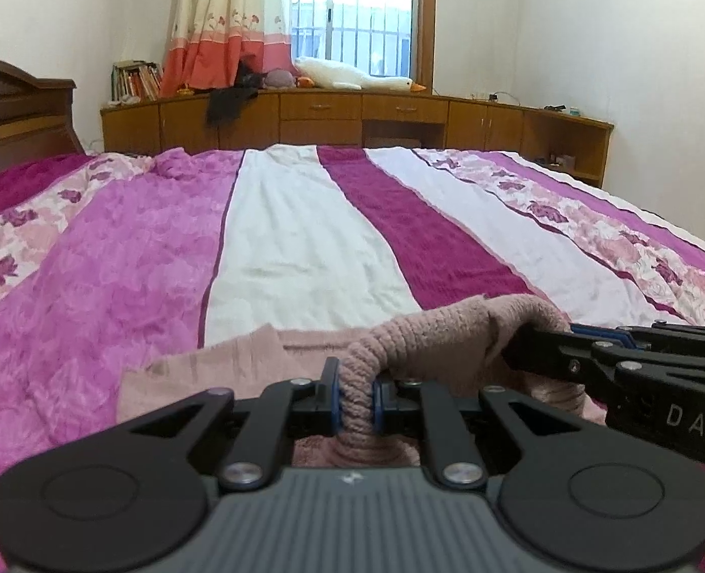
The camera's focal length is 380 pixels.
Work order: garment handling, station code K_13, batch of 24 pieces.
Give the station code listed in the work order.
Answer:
K_13
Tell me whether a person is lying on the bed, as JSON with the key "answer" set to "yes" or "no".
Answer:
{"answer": "no"}
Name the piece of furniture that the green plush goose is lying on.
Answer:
The plush goose is white, not green, and it lies on the wooden cabinet.
Estimate how far from the lens the dusty-pink knitted sweater seen at (226,366) is.
Answer:
0.37 m.
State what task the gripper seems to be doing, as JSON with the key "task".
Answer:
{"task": "folding or arranging a knitted garment on a bed"}
Tell me the distance between the bed cover seen at (297,244) and the plush goose seen at (353,77).
Answer:
2.16 m.
Any idea how far the low wooden cabinet seen at (348,118) is from the dusty-pink knitted sweater seen at (226,366)?
Answer:
2.21 m.
The plush goose seen at (353,77) — depth?
Answer:
2.31 m.
